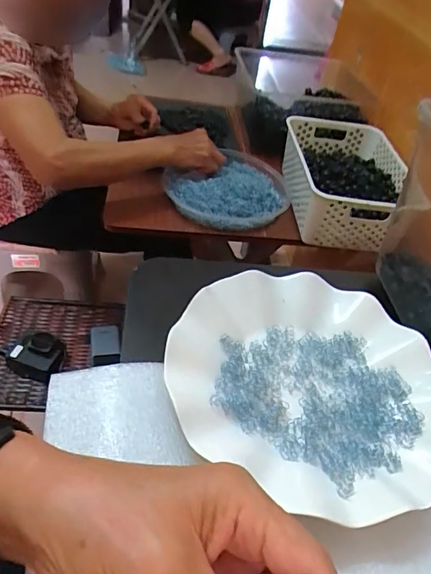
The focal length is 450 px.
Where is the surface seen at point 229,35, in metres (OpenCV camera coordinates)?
(0.075, -1.335, 2.387)

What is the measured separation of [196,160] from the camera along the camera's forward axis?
81.5 centimetres

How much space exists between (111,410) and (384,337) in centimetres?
20.3

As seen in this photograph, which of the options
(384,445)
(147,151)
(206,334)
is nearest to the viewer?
(384,445)

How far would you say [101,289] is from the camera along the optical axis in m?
1.415

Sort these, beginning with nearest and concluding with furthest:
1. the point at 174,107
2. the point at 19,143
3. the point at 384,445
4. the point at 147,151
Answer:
the point at 384,445 < the point at 19,143 < the point at 147,151 < the point at 174,107

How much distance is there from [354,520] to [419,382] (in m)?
0.115

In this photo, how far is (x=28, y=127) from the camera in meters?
0.674

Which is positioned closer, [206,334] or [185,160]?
[206,334]

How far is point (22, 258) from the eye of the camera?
3.379 feet

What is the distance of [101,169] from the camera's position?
727 mm

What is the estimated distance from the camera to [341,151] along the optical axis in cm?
99.6

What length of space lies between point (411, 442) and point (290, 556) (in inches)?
5.34

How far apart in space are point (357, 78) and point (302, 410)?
46.01 inches

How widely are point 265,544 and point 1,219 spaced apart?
0.902 meters

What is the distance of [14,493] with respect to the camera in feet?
0.593

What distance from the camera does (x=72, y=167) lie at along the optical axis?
2.248 ft

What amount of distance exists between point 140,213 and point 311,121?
45.2 centimetres

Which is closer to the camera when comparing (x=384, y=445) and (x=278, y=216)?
(x=384, y=445)

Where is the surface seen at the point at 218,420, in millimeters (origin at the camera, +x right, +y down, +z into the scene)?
(2, 80, 268)

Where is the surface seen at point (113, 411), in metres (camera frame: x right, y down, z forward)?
(-0.064, 0.078, 0.279)

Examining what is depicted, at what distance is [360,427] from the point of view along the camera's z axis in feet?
0.918

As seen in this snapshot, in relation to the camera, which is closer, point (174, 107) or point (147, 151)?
point (147, 151)
